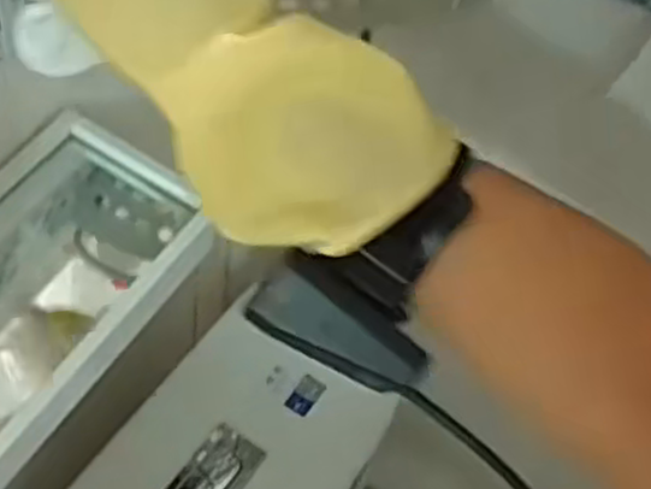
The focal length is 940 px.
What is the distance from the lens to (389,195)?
1.120ft

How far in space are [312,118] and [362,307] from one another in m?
0.07

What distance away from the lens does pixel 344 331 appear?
0.36 m

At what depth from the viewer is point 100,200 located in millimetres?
703

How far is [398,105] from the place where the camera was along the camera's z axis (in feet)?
1.12

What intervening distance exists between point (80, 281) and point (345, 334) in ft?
1.75

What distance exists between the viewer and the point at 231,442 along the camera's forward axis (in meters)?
0.69

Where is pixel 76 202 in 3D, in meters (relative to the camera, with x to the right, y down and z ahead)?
(-0.189, -0.031, 0.699)

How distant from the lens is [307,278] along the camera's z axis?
35.6 cm

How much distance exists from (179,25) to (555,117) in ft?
1.78

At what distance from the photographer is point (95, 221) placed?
70.4 cm

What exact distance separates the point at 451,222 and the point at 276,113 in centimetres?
7.5

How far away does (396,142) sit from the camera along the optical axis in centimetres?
34.1

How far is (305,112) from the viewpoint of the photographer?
13.52 inches

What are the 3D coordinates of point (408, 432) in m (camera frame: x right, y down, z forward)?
(0.085, 0.198, 0.982)

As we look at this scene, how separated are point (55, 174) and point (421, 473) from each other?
0.53m

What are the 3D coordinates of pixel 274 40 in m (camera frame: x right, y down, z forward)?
(-0.019, -0.071, 0.337)
